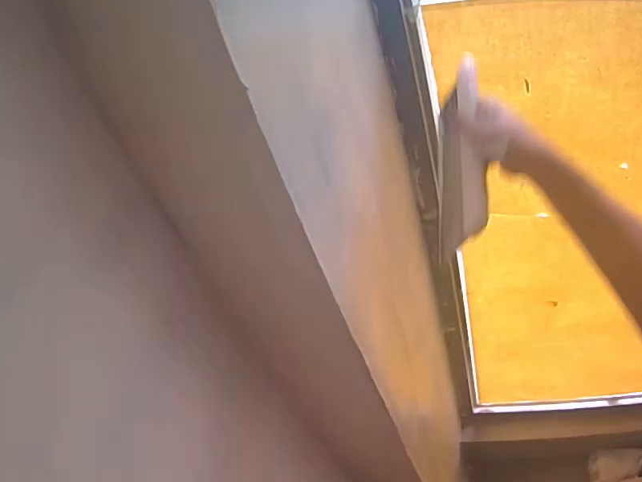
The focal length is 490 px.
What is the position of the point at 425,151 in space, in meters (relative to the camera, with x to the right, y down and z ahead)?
(0.170, -0.149, 0.792)

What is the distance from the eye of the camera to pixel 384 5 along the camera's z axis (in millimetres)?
638

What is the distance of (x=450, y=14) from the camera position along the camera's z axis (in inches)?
25.84

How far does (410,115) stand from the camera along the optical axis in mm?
765

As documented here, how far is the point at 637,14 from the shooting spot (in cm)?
56.5

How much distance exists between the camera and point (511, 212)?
2.991ft

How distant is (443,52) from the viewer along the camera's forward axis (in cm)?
69.3

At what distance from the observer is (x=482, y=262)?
1.00 metres

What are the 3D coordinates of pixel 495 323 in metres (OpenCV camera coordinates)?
(0.424, 0.199, 1.136)

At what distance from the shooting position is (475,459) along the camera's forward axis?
1480mm

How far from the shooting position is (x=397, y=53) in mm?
686

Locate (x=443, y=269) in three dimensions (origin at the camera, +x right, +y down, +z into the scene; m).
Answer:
(0.258, 0.060, 1.020)
